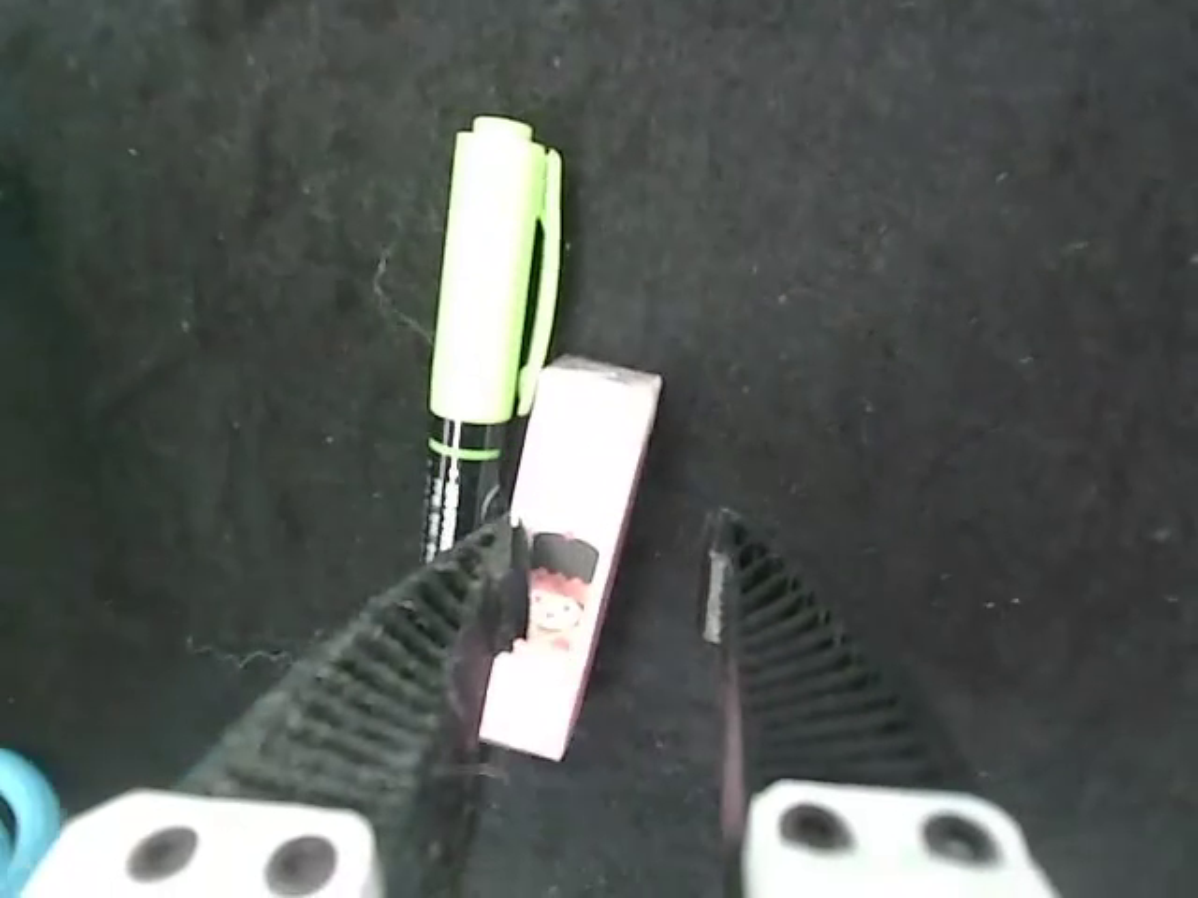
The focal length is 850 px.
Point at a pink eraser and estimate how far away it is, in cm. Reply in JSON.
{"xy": [592, 412], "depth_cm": 12.0}
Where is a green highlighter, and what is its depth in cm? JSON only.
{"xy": [506, 191], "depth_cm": 11.6}
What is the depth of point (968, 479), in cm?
13.5
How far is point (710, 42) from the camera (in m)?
0.118
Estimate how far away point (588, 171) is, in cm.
12.4
